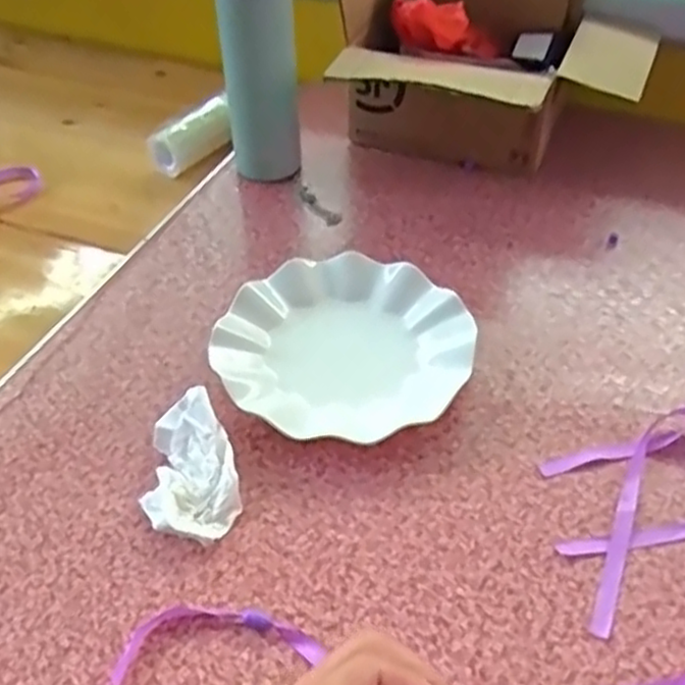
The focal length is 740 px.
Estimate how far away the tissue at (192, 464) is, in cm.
48.0
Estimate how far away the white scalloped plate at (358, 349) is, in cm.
55.4
